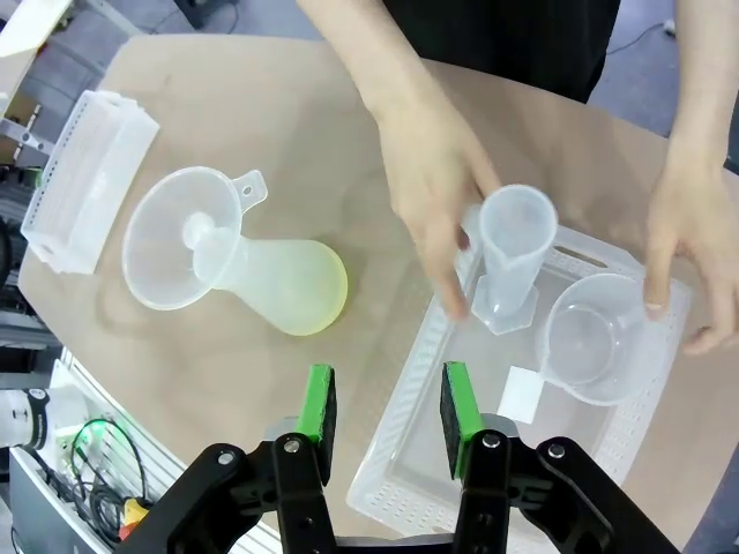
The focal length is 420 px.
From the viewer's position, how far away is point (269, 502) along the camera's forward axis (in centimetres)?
9.6

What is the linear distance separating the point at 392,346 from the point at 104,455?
2.303ft

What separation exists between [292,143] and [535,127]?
0.294 metres

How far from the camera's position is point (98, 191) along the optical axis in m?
0.526

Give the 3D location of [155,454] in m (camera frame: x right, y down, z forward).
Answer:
(-0.402, 0.313, 0.657)

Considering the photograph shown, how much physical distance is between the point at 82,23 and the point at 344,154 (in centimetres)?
405.2

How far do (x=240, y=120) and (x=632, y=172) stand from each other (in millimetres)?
502

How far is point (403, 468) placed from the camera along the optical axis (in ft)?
1.308

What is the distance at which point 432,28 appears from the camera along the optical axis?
1.431ft

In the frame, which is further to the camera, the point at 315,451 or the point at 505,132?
the point at 505,132

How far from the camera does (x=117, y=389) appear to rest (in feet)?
1.729

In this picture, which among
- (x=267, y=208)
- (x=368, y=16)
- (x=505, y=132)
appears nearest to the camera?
(x=368, y=16)

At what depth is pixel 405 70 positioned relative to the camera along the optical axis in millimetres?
297

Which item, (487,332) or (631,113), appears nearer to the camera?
(487,332)

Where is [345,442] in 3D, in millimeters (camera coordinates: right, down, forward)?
(-28, 167, 421)

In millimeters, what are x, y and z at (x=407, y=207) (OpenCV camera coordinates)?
(27, -60, 316)

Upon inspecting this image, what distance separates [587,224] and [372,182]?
0.783ft

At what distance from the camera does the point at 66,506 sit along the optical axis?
2.202 feet

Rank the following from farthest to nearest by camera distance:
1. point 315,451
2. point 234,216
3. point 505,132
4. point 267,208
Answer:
point 267,208 > point 505,132 > point 234,216 > point 315,451

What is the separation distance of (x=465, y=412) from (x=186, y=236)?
0.263 m

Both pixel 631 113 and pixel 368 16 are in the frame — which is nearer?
pixel 368 16

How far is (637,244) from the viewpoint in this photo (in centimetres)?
37.1

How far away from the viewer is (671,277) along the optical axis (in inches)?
13.18
